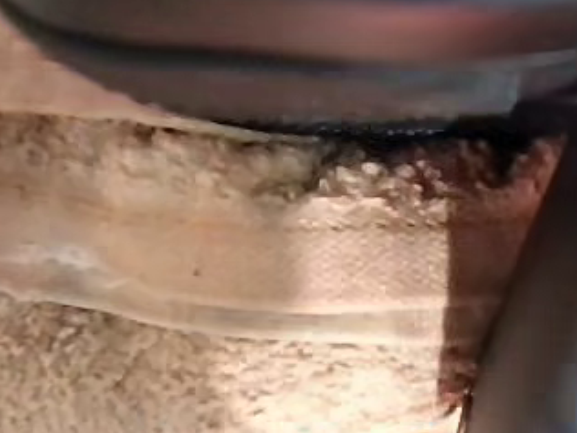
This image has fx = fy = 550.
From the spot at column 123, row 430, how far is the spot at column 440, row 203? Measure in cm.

About 6.5 cm

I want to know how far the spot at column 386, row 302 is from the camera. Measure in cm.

About 7.5 cm

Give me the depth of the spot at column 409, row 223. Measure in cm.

About 7.2 cm

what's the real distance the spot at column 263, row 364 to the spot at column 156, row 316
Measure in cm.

About 1.9 cm

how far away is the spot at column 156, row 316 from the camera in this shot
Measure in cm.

About 9.1 cm

